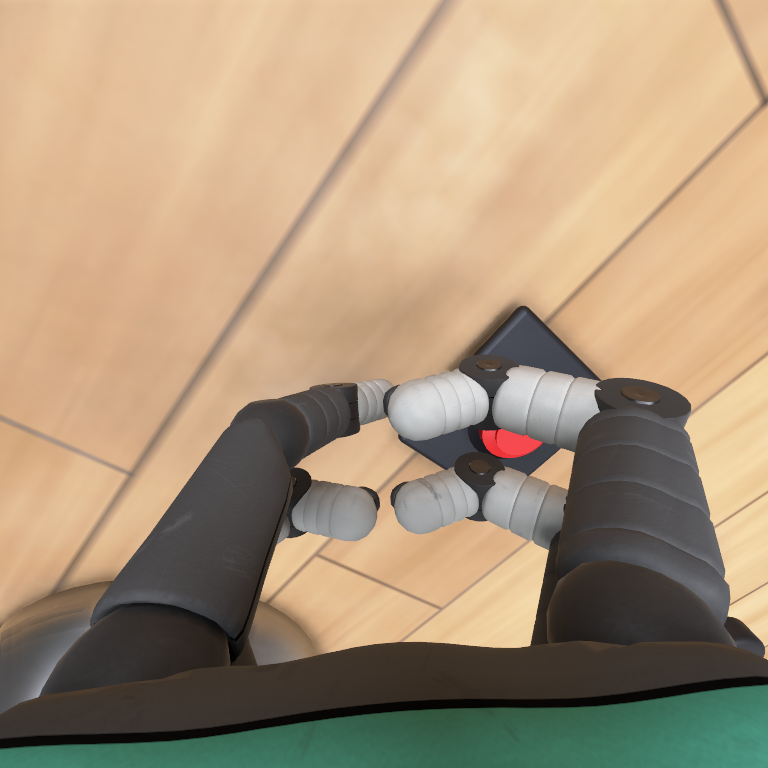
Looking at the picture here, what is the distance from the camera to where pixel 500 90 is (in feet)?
0.461

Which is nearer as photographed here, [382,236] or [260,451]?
[260,451]

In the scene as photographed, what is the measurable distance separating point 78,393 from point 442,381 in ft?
0.646

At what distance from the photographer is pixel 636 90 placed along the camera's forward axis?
0.145m

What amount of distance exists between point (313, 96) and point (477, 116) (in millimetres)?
68

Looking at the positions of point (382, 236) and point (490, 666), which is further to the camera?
point (382, 236)

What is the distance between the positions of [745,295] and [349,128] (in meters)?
0.232

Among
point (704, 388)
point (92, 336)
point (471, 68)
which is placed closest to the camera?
point (471, 68)

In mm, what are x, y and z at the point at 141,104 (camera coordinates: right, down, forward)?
(-93, -107, 131)

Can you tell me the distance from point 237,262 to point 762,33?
242 millimetres

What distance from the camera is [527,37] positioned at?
13.4cm

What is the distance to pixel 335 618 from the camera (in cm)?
28.6

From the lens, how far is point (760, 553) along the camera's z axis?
0.308m

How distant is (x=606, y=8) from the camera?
0.435ft

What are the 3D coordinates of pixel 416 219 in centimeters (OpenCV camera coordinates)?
(1.5, -7.6, 15.9)

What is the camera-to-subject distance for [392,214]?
0.514ft

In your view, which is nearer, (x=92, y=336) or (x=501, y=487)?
(x=501, y=487)

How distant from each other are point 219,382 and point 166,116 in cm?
11.5

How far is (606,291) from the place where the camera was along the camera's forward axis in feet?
0.602

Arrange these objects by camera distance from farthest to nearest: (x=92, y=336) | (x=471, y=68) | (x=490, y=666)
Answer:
(x=92, y=336) → (x=471, y=68) → (x=490, y=666)

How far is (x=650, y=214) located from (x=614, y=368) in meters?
0.083

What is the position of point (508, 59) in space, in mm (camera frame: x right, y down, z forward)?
(50, -130, 136)

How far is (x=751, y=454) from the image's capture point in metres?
0.251
